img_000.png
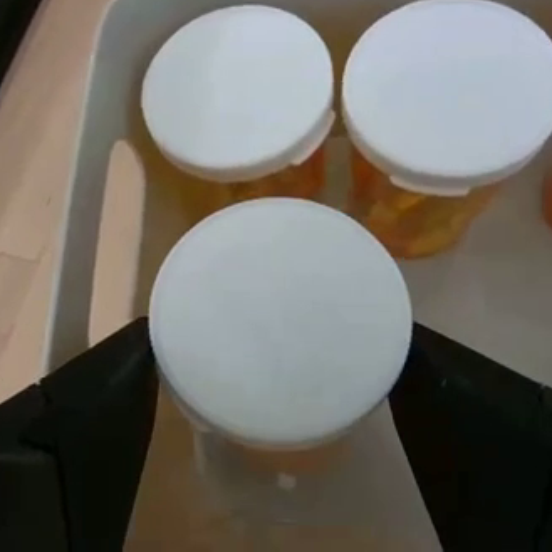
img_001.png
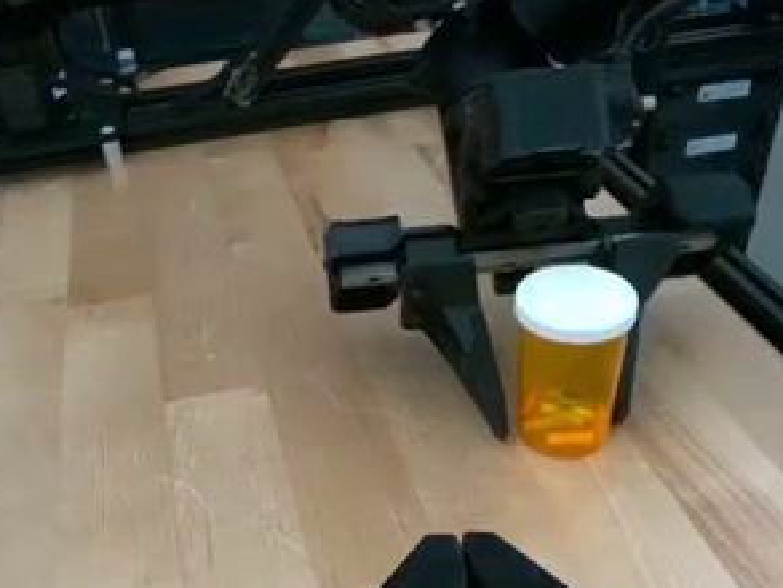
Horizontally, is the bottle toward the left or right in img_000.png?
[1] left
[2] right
2
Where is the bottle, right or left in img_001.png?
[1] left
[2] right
2
